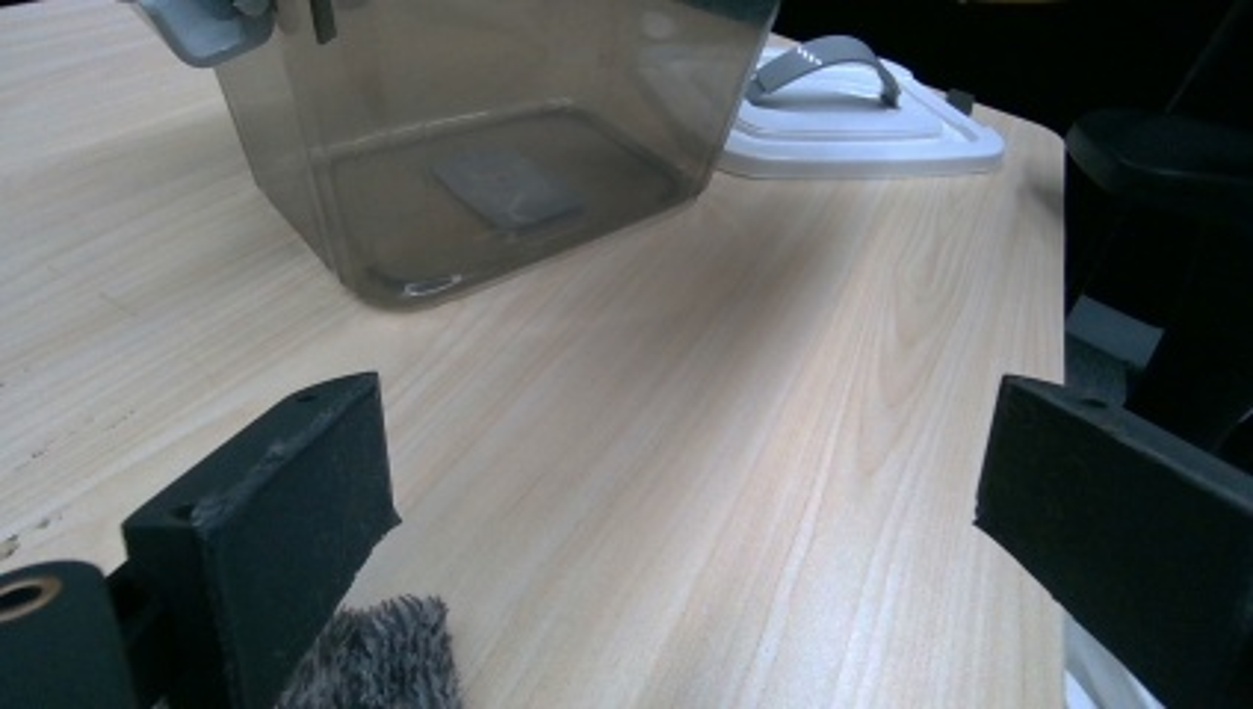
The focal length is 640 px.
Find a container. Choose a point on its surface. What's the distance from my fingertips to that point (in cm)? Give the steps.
Where the fingertips would meet: pixel (681, 396), depth ≈ 11.4 cm
Container: pixel (471, 131), depth ≈ 21.1 cm
Forward = object depth − fingertip depth = 21.1 − 11.4 = 9.7 cm
Right of the fingertips ≈ -6.1 cm
Down from the fingertips ≈ -8.1 cm
Total distance = √(forward² + right² + down²) = √(9.7² + (-6.1)² + (-8.1)²) = 14.0 cm
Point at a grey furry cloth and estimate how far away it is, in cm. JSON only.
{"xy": [376, 666], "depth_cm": 14.7}
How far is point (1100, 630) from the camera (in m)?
0.066
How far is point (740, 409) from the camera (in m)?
0.239
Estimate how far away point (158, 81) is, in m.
0.342
